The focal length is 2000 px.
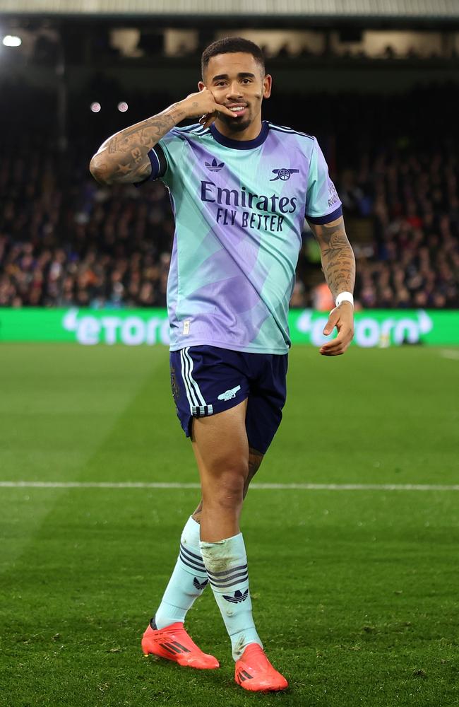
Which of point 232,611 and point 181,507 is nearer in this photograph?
point 232,611

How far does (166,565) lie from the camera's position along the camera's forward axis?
9.52 m

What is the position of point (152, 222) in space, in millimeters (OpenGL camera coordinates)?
(-2093, 3579, -54594)

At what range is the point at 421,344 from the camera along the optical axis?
146 feet

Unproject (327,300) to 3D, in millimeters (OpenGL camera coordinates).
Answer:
(2170, 1167, -44344)

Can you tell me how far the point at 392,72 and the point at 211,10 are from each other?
884 inches

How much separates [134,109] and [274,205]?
57.5m

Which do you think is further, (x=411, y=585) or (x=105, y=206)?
(x=105, y=206)

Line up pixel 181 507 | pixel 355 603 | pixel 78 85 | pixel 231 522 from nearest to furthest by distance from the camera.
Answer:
1. pixel 231 522
2. pixel 355 603
3. pixel 181 507
4. pixel 78 85

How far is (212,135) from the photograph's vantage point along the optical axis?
6855 mm

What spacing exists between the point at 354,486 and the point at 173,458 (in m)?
2.50

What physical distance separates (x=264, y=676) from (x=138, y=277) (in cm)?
4277

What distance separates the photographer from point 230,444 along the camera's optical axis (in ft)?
21.5

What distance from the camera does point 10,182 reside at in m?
58.3

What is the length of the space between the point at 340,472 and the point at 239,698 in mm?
8481

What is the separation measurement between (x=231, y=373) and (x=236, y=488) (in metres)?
0.38

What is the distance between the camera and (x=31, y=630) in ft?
24.8

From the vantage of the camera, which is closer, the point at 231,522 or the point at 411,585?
the point at 231,522

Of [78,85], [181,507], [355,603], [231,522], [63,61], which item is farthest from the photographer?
[78,85]

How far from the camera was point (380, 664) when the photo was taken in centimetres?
687

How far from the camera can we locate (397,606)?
27.2 ft

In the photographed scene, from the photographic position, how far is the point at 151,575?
29.9 feet

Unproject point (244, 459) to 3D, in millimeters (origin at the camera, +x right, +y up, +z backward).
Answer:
(50, -350, -6617)
